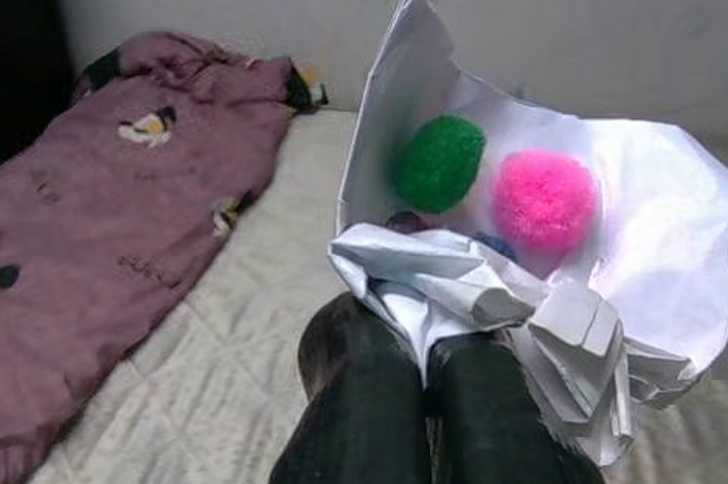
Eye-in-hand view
Looking at this photo, what's the depth of the pink pompom located at <544, 200>?
[A] 24.6 cm [B] 6.0 cm [C] 3.0 cm [D] 12.1 cm
[D]
Verify: width of the pink pompom located at <544, 200> > 1 cm?
[A] No [B] Yes
[B]
what is distance between the crumpled white paper and the pink pompom located at <544, 200>
1.3 cm
how wide the green pompom located at <438, 160> is?
1.5 cm
